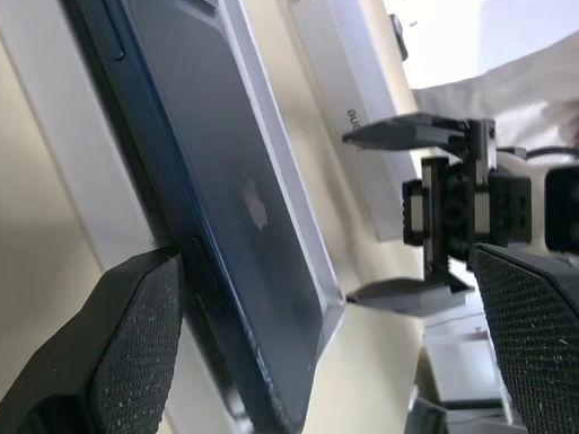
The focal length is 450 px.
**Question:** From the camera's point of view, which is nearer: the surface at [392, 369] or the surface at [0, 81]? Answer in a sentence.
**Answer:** Between the surface at [392, 369] and the surface at [0, 81], the lens is nearest to the surface at [0, 81].

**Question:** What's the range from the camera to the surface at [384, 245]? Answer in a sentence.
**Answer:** From where the picture was taken, the surface at [384, 245] is about 39.3 centimetres away.

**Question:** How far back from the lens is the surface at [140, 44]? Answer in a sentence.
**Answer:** The distance from the camera to the surface at [140, 44] is 9.3 centimetres.

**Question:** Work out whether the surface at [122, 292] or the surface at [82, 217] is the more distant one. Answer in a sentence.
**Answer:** Of the surface at [122, 292] and the surface at [82, 217], the camera is farther from the surface at [82, 217].

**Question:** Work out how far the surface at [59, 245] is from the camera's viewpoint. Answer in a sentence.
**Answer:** As far as I can tell, the surface at [59, 245] is 10.9 centimetres from the camera.

